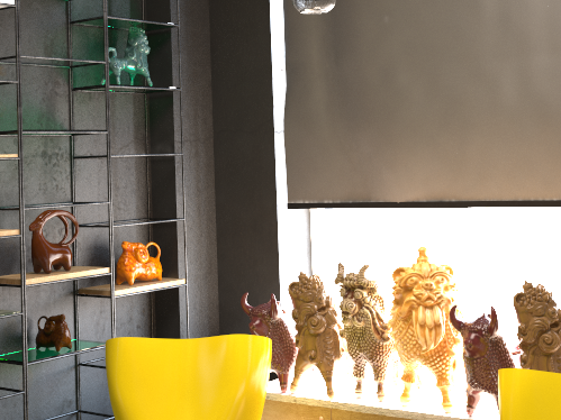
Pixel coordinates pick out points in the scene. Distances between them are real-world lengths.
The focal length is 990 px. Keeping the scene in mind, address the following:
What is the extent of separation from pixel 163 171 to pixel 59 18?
3.19 ft

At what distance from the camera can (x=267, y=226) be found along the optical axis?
5.31 m

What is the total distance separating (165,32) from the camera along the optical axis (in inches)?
208

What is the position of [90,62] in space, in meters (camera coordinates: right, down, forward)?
(-0.90, -0.70, 4.74)

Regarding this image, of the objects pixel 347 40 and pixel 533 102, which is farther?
pixel 347 40

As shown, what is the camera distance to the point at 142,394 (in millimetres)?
3921

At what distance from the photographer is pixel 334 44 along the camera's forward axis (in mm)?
4950

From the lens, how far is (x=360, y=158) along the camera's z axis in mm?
4919

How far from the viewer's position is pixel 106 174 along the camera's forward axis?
5175mm

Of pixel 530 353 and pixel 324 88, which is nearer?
pixel 530 353

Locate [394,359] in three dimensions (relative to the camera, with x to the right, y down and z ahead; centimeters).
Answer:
(50, 66, 446)

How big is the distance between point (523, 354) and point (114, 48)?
2550 mm

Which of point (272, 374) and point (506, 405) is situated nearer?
point (506, 405)

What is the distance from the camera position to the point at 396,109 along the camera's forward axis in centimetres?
472

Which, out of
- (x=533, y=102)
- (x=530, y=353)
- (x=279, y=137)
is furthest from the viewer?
(x=279, y=137)

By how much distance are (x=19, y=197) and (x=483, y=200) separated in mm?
2058

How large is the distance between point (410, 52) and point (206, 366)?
1.78m

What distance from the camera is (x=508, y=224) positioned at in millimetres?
4723

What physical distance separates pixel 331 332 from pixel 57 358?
49.0 inches

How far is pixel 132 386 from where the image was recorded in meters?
3.92

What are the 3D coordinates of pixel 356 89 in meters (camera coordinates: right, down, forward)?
(0.38, -0.60, 4.86)

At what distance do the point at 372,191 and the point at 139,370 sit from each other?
1.52 meters

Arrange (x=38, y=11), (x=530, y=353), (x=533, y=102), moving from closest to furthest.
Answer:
1. (x=530, y=353)
2. (x=533, y=102)
3. (x=38, y=11)
